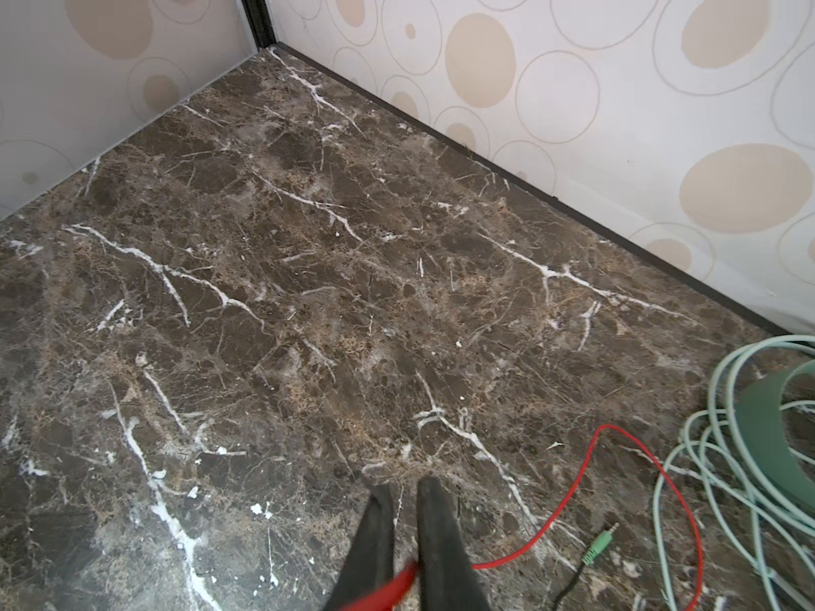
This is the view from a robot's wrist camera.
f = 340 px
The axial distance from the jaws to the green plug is 12 cm.
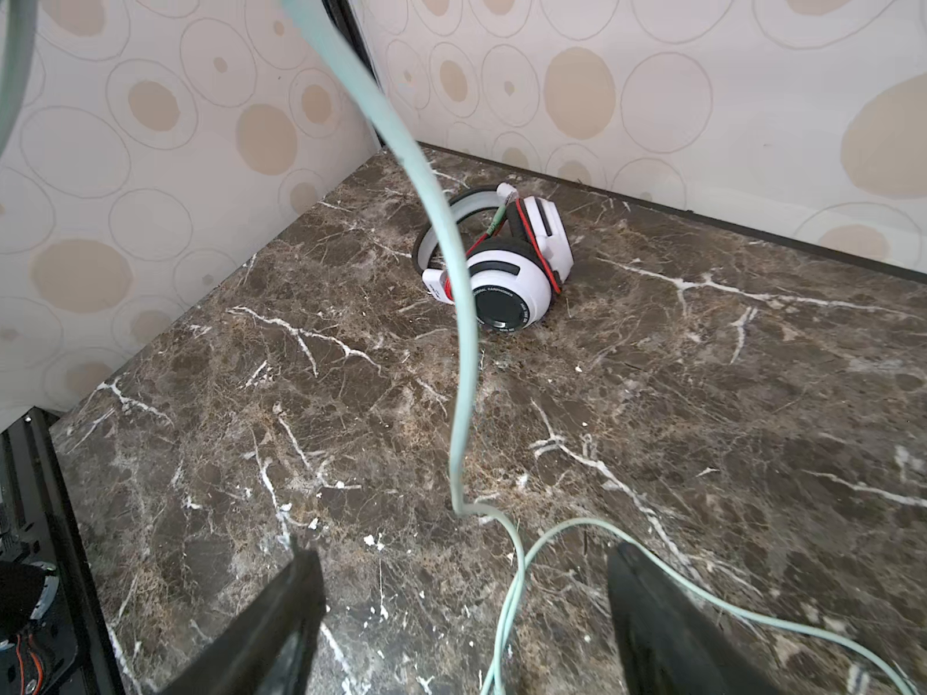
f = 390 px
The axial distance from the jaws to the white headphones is 30 cm.
